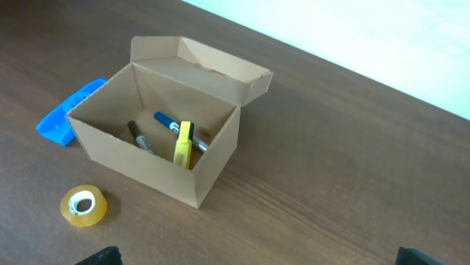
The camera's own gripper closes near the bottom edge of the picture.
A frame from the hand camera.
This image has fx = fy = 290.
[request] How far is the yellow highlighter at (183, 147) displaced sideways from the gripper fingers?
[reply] 126 mm to the left
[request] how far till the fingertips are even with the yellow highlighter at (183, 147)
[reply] 341 mm
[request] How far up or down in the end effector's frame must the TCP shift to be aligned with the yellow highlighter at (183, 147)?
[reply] 102 mm down
